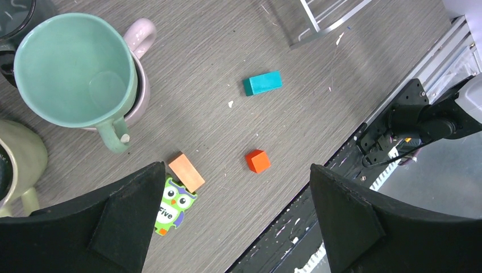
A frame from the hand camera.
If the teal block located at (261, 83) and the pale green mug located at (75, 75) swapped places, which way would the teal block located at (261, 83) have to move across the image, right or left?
Left.
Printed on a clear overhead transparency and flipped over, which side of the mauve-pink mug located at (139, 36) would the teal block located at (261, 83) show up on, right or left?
Left.
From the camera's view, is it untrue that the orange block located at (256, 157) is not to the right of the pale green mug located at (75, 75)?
Yes.
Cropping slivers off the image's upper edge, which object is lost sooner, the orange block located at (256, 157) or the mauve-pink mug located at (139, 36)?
The mauve-pink mug.
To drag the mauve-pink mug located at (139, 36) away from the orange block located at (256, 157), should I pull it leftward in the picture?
Yes.
